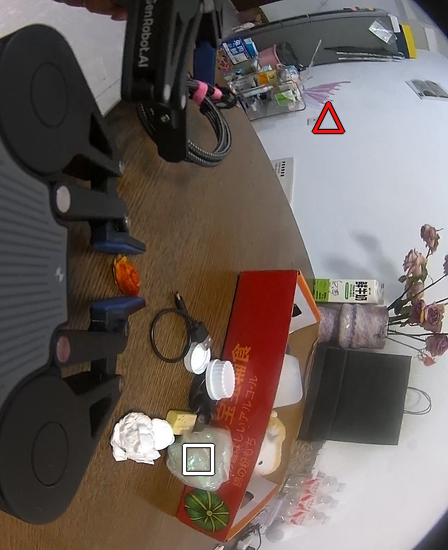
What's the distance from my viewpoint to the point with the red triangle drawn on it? About 49.8 inches.
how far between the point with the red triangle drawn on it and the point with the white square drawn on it About 71.4 inches.
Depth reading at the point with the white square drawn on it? About 7.0 inches.
